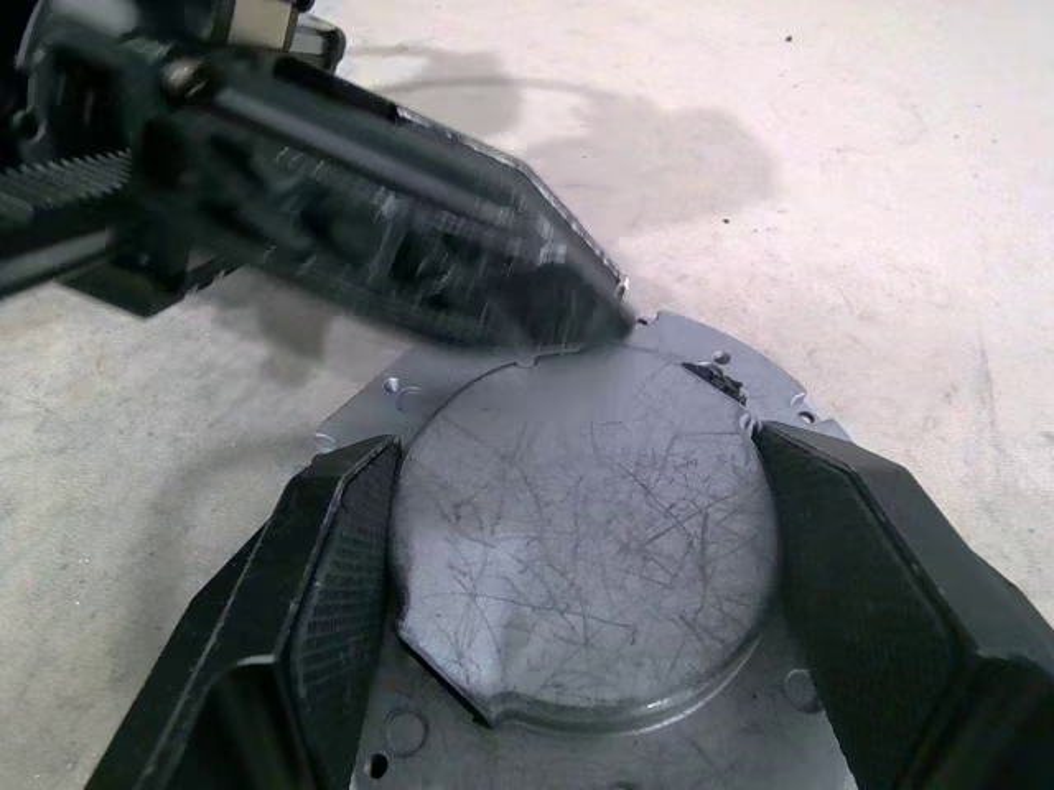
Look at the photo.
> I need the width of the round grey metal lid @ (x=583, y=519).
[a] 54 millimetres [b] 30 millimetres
a
